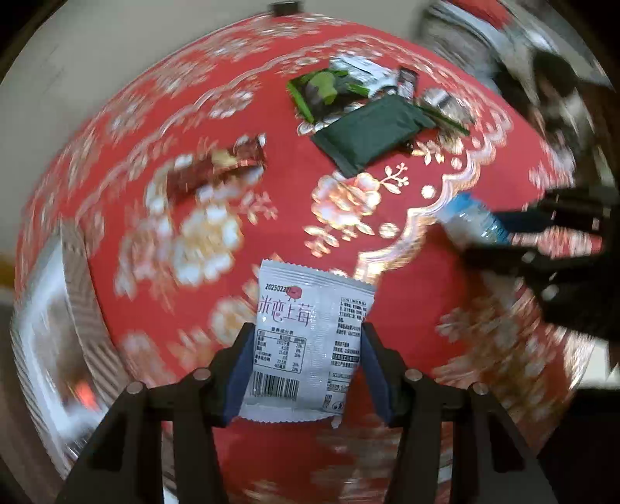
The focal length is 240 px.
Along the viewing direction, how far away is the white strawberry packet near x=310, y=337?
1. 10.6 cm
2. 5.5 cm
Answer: 1.
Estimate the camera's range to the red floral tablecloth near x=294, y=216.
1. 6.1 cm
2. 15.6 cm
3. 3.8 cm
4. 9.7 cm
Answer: 2.
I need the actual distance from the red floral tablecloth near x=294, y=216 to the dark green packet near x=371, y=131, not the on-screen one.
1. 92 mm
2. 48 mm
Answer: 1.
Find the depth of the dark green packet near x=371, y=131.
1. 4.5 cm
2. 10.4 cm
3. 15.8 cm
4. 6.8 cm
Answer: 3.
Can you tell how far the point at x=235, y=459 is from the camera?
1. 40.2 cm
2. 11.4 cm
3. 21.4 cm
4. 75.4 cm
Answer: 2.
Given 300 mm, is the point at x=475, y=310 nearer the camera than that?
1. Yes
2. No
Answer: 1.
